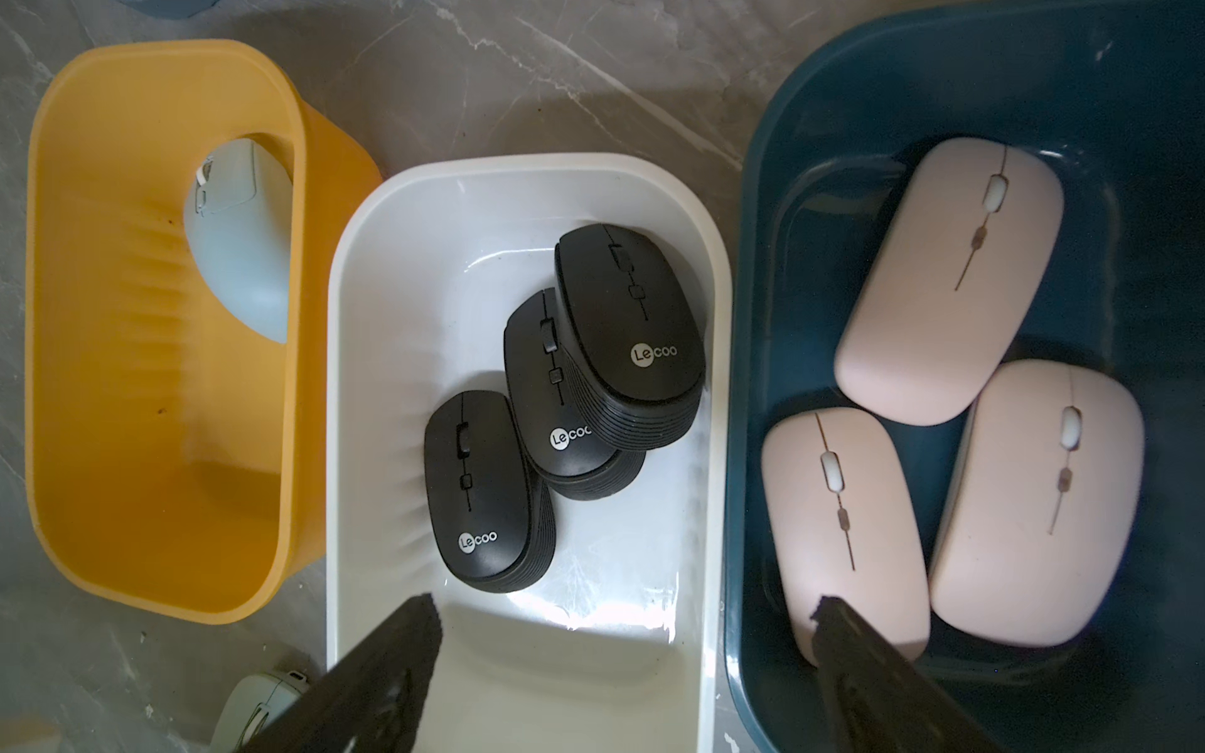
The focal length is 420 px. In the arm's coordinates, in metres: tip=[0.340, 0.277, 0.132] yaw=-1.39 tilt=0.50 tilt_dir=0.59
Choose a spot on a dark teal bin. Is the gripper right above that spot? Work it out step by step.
Dark teal bin: pixel (1077, 82)
Going straight down, the gripper lands at: (662, 482)
Gap right in the image ≈ 0.144 m
Gap up in the image ≈ 0.146 m
Image right, in the arm's axes = (cos(yaw), sin(yaw)) = (cos(-1.39), sin(-1.39)) = (0.180, -0.984)
Image up, in the arm's axes = (-sin(yaw), cos(yaw)) = (0.984, 0.180)
Move = gap right · image right + gap up · image up = 0.144 · (0.180, -0.984) + 0.146 · (0.984, 0.180) = (0.170, -0.115) m
Target = tip + move = (0.340, 0.277) + (0.170, -0.115) = (0.510, 0.162) m
Distance to move = √(0.170² + (-0.115)²) = 0.205 m
Lined up (within 0.02 m)? 0.205 ≥ 0.02, so no
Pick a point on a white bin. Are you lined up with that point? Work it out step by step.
White bin: pixel (575, 662)
Going straight down, the gripper lands at: (662, 482)
Gap right in the image ≈ -0.047 m
Gap up in the image ≈ -0.095 m
Image right, in the arm's axes = (cos(yaw), sin(yaw)) = (cos(-1.39), sin(-1.39)) = (0.180, -0.984)
Image up, in the arm's axes = (-sin(yaw), cos(yaw)) = (0.984, 0.180)
Move = gap right · image right + gap up · image up = -0.047 · (0.180, -0.984) + (-0.095) · (0.984, 0.180) = (-0.102, 0.029) m
Target = tip + move = (0.340, 0.277) + (-0.102, 0.029) = (0.238, 0.306) m
Distance to move = √((-0.102)² + 0.029²) = 0.106 m
Lined up (within 0.02 m)? 0.106 ≥ 0.02, so no
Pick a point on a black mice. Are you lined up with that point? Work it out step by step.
Black mice: pixel (487, 495)
Going straight down, the gripper lands at: (662, 482)
Gap right in the image ≈ -0.081 m
Gap up in the image ≈ -0.004 m
Image right, in the arm's axes = (cos(yaw), sin(yaw)) = (cos(-1.39), sin(-1.39)) = (0.180, -0.984)
Image up, in the arm's axes = (-sin(yaw), cos(yaw)) = (0.984, 0.180)
Move = gap right · image right + gap up · image up = -0.081 · (0.180, -0.984) + (-0.004) · (0.984, 0.180) = (-0.019, 0.079) m
Target = tip + move = (0.340, 0.277) + (-0.019, 0.079) = (0.321, 0.356) m
Distance to move = √((-0.019)² + 0.079²) = 0.081 m
Lined up (within 0.02 m)? 0.081 ≥ 0.02, so no
